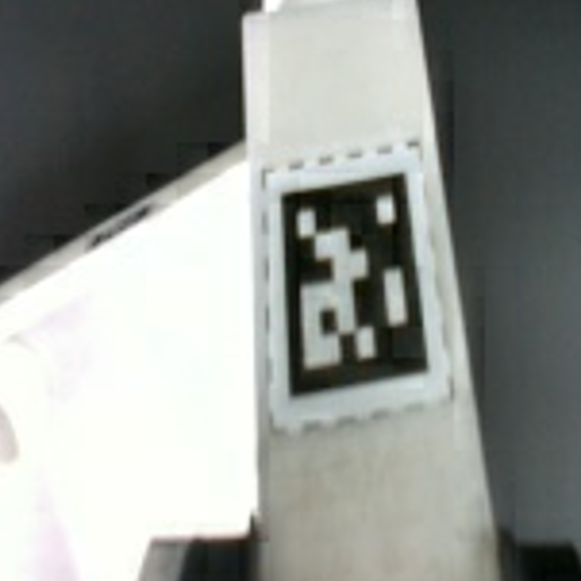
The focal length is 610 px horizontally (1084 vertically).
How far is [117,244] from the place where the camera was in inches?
9.23

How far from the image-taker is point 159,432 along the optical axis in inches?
9.92

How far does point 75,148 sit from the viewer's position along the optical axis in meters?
0.237

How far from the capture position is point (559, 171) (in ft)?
0.858

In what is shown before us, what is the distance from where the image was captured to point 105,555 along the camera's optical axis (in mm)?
257

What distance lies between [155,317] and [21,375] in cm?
5.1

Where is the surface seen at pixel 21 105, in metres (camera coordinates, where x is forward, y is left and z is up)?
(0.233, 0.099, 0.039)

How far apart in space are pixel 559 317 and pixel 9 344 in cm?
23.1

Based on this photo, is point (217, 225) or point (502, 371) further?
point (502, 371)

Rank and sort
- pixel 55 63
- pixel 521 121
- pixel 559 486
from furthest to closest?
pixel 559 486, pixel 521 121, pixel 55 63

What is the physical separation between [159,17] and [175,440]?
9.5 cm

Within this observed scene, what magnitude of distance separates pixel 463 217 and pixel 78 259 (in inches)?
6.14

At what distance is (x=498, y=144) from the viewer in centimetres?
25.6

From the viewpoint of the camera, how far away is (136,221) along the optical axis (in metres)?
0.231

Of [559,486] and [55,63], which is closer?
[55,63]

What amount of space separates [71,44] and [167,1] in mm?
36

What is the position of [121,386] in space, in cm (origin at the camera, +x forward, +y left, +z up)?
(24.7, 6.7, -2.1)

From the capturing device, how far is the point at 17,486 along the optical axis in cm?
24.9

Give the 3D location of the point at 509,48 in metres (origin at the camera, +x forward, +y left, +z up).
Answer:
(0.252, -0.093, 0.058)

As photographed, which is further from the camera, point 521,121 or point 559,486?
point 559,486

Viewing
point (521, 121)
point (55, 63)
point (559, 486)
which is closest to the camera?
point (55, 63)

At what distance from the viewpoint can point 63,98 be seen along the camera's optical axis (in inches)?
9.23
